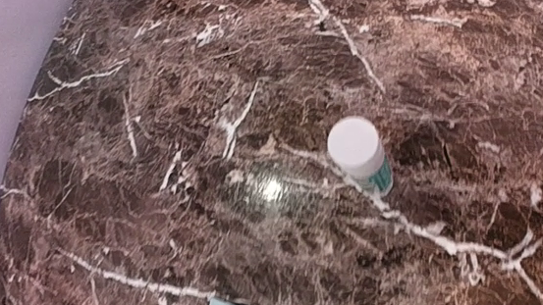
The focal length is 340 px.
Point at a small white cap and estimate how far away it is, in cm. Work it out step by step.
Pixel: (355, 149)
Edge pixels: (341, 120), (369, 175)
Size in the image = sqrt((369 - 341)^2 + (175 - 120)^2) = 62 px
Actual size ≈ 2.8 cm
Depth = focal length * actual size / size in the image = 340 * 2.8 / 62 = 15.4 cm
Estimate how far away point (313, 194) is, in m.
0.241
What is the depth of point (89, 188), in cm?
32.6
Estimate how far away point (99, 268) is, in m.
0.303
